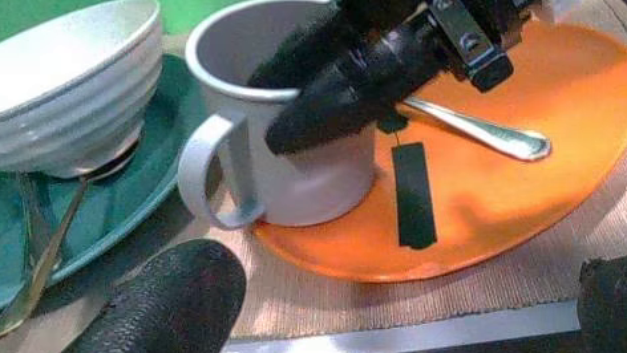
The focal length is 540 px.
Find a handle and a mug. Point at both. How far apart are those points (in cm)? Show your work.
Handle: pixel (223, 137), depth ≈ 21.3 cm
Mug: pixel (312, 186), depth ≈ 24.0 cm
Difference across the image ≈ 3.7 cm
Depth difference = 24.0 − 21.3 = 2.7 cm
Total distance = √(difference across the image² + depth difference²) = √(3.7² + 2.7²) = 4.6 cm
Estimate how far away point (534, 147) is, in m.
0.280
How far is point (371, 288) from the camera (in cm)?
24.2
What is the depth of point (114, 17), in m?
0.339
